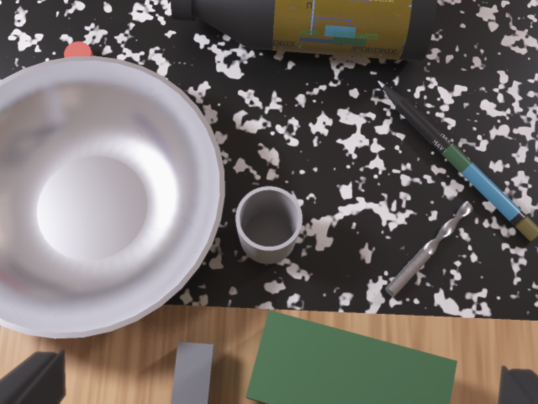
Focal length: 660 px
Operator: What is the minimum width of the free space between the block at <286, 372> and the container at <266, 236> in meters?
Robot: around 0.036 m
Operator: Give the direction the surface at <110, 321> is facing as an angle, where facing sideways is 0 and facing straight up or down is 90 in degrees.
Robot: around 26°
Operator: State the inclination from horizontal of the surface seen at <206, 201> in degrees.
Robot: around 52°
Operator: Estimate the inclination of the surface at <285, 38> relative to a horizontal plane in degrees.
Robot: around 78°
